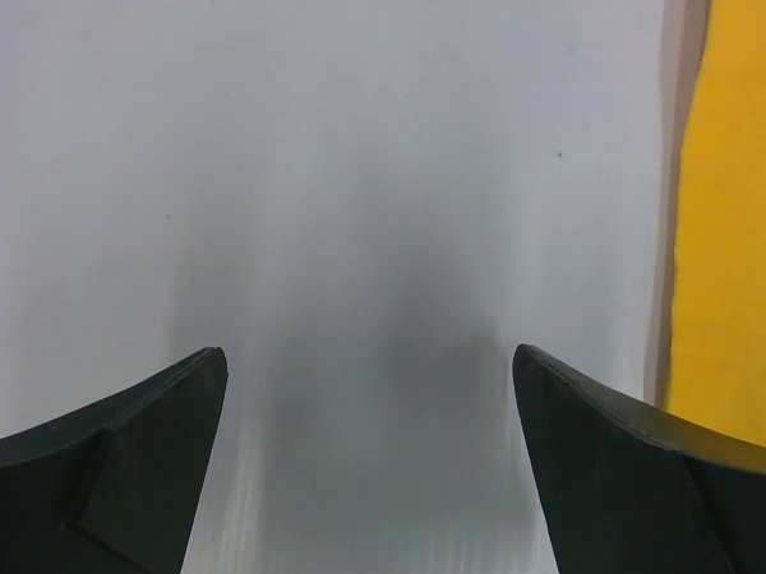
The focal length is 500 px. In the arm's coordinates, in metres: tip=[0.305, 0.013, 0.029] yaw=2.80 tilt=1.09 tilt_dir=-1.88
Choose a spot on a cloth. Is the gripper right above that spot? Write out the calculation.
Cloth: pixel (721, 207)
Spot straight below the gripper: (369, 364)
Gap right in the image ≈ 0.114 m
Gap up in the image ≈ 0.049 m
Image right, in the arm's axes = (cos(yaw), sin(yaw)) = (cos(2.80), sin(2.80)) = (-0.942, 0.335)
Image up, in the arm's axes = (-sin(yaw), cos(yaw)) = (-0.335, -0.942)
Move = gap right × image right + gap up × image up = 0.114 × (-0.942, 0.335) + 0.049 × (-0.335, -0.942) = (-0.124, -0.008) m
New position = tip + move = (0.305, 0.013) + (-0.124, -0.008) = (0.181, 0.005) m
Distance to move = √((-0.124)² + (-0.008)²) = 0.124 m
Lined up (within 0.02 m)? 0.124 ≥ 0.02, so no
